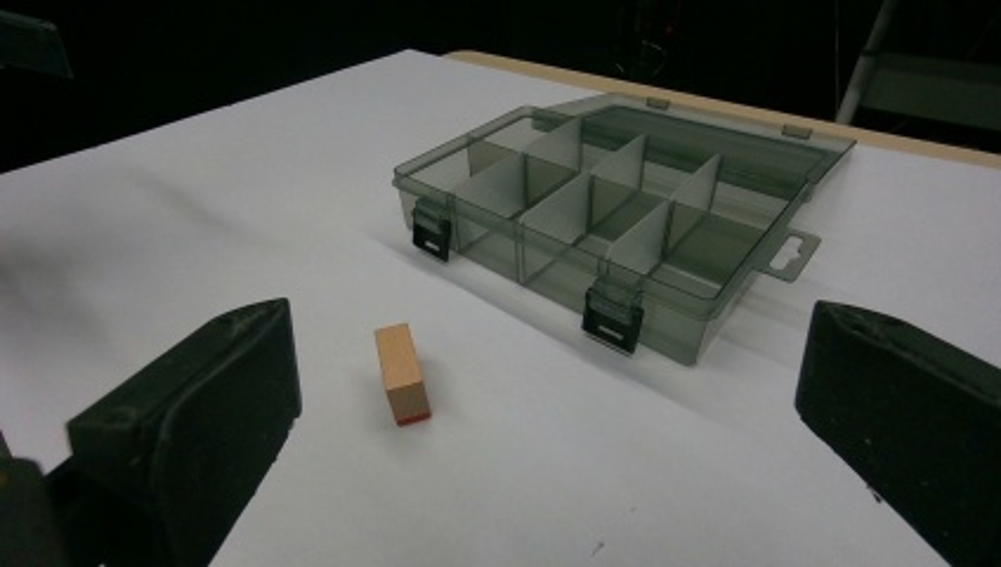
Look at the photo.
[INFO] width of the block: 1.5 centimetres
